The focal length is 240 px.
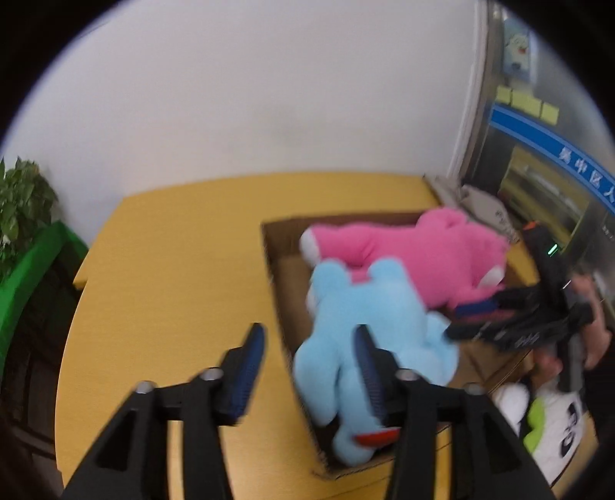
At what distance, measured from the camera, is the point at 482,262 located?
30.6cm

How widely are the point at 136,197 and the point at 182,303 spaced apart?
1.729 ft

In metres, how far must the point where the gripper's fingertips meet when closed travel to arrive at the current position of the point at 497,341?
0.180

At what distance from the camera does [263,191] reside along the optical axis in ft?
2.060

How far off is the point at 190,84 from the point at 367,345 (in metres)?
0.728

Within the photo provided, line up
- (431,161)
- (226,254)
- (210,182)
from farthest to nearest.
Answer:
1. (431,161)
2. (210,182)
3. (226,254)

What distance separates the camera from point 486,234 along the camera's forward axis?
31.0cm

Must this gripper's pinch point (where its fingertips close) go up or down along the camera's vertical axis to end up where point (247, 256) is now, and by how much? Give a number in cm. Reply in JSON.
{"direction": "up", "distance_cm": 5.4}

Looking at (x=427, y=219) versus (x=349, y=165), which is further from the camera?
(x=349, y=165)

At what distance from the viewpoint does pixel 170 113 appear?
48.5 centimetres

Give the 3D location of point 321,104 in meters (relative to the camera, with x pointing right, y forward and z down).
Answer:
(0.042, 0.595, -0.494)

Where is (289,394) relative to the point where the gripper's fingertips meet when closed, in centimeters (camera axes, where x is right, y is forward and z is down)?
(-2.3, 13.8, 12.8)

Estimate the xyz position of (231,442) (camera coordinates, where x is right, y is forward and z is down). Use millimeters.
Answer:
(-90, 215, 211)

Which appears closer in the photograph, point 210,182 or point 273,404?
point 273,404

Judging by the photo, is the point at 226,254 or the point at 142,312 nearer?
the point at 142,312

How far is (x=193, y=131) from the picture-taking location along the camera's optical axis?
0.552m

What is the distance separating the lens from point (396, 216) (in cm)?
42.6

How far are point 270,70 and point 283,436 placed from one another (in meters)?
0.795

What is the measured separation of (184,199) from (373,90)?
68.0 centimetres

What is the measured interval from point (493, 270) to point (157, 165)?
87.9 centimetres

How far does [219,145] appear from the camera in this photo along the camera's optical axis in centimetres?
61.1

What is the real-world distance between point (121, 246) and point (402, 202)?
0.773 meters

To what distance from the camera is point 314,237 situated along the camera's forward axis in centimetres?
33.6

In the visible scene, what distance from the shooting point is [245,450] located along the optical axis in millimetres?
210

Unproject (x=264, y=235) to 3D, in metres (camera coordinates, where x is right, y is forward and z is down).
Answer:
(-0.069, 0.371, -0.050)

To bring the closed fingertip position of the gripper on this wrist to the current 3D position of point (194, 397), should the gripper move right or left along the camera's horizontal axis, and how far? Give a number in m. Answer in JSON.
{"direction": "left", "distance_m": 0.041}

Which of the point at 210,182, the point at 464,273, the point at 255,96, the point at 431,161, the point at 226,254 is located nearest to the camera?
the point at 464,273
